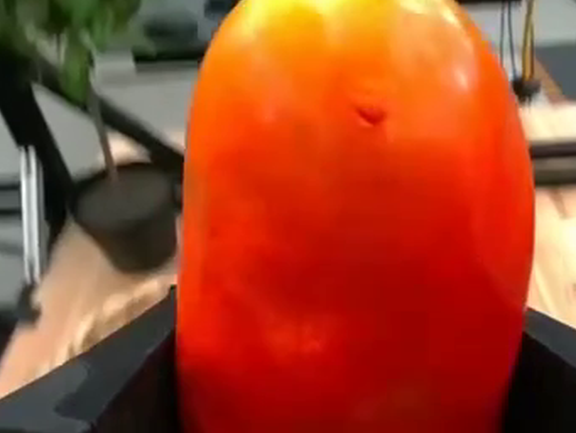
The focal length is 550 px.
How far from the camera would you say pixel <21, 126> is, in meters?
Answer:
0.632m
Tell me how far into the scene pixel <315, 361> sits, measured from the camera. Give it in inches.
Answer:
2.8in
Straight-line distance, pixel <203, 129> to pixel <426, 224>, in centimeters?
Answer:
3.2cm
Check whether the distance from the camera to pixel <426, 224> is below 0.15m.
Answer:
Yes
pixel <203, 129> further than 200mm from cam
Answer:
No
